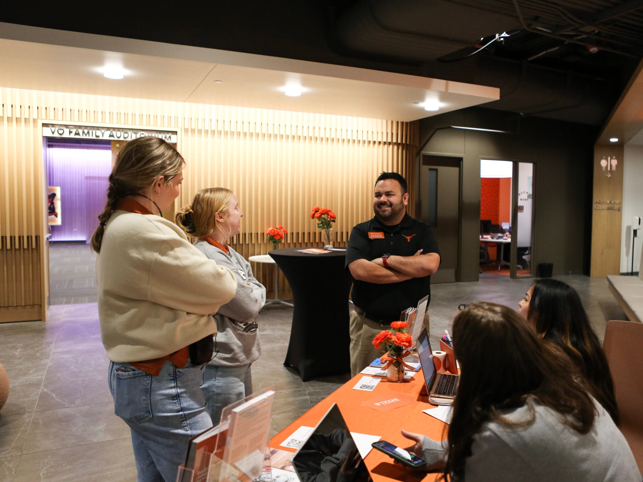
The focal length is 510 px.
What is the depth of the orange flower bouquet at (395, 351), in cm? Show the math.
Opposite edges: (393, 321), (393, 382)
True size: about 29.2 cm
Size in pixels = 382 - 321 = 61 px
Depth = focal length * true size / size in pixels = 510 * 29.2 / 61 = 244.1 cm
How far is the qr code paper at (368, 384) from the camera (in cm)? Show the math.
Opposite edges: (352, 388), (381, 378)
True size: about 14.7 cm
Size in pixels = sqrt((381 - 352)^2 + (388 - 378)^2) = 31 px
Depth = focal length * true size / size in pixels = 510 * 14.7 / 31 = 241.8 cm
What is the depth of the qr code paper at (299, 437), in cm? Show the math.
Opposite edges: (279, 445), (314, 428)
True size: about 13.7 cm
Size in pixels = sqrt((314 - 279)^2 + (445 - 428)^2) = 39 px
Depth = focal length * true size / size in pixels = 510 * 13.7 / 39 = 179.2 cm
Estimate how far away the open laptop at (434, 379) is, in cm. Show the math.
Opposite edges: (425, 329), (443, 405)
True size: about 34.8 cm
Size in pixels = sqrt((443 - 425)^2 + (405 - 329)^2) = 78 px
Depth = focal length * true size / size in pixels = 510 * 34.8 / 78 = 227.5 cm
